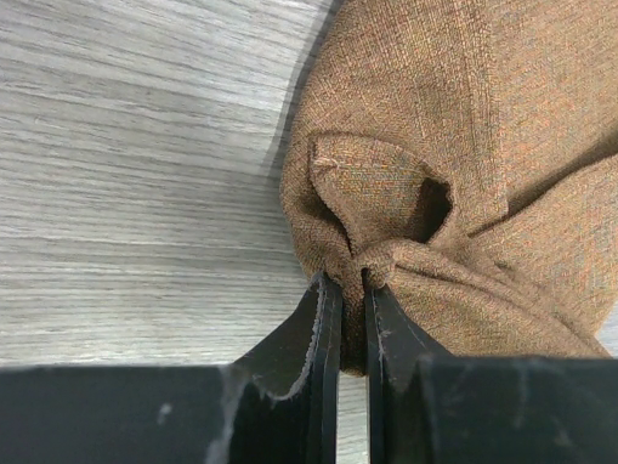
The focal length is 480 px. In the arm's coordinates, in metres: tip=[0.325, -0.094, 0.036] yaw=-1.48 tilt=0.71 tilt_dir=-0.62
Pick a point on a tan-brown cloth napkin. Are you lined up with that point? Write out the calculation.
Tan-brown cloth napkin: pixel (521, 96)
Where the gripper would land if it went straight down: (316, 255)
Error right in the picture ≈ 0.091 m
Error up in the picture ≈ 0.051 m
Picture right, in the arm's axes = (cos(yaw), sin(yaw)) = (cos(-1.48), sin(-1.48)) = (0.091, -0.996)
Picture up, in the arm's axes = (-sin(yaw), cos(yaw)) = (0.996, 0.091)
Move = error right · picture right + error up · picture up = 0.091 · (0.091, -0.996) + 0.051 · (0.996, 0.091) = (0.059, -0.086) m
New position = tip + move = (0.325, -0.094) + (0.059, -0.086) = (0.384, -0.180) m
Length of the move = √(0.059² + (-0.086)²) = 0.104 m
Lined up (within 0.02 m)? 0.104 ≥ 0.02, so no
